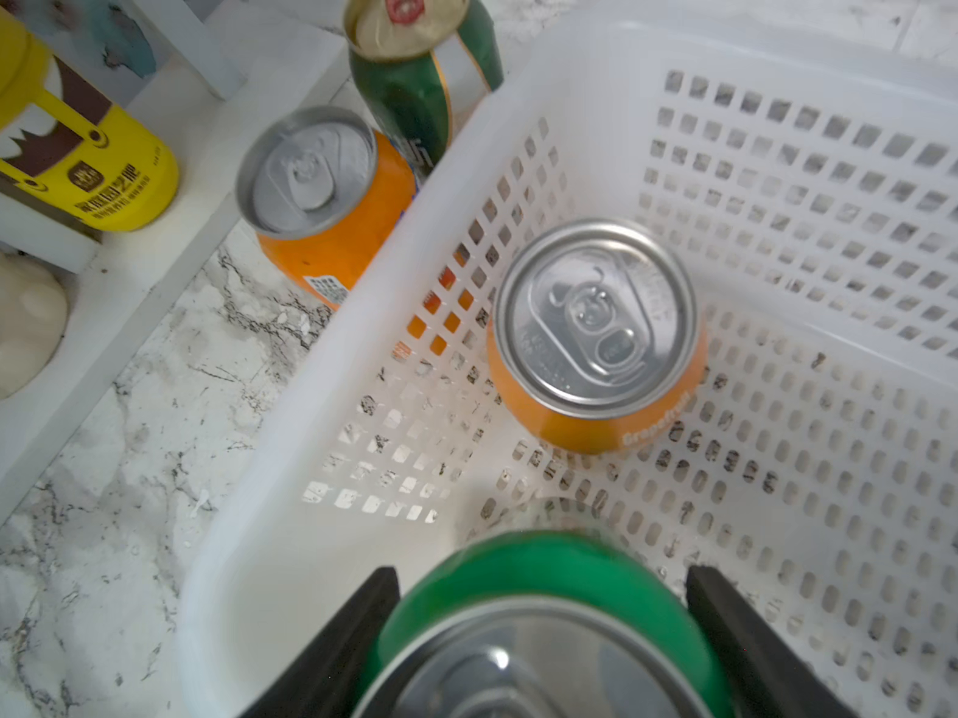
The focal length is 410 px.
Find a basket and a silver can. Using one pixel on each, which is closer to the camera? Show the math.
Basket: at (878, 201), depth ~ 15.9 cm
Silver can: at (594, 343), depth ~ 10.5 cm
Compare the depths: 10.5 < 15.9
Answer: silver can
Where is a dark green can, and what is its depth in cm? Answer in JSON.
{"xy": [428, 67], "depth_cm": 15.9}
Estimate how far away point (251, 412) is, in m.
0.247
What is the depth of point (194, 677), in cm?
10.7
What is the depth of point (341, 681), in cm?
7.3
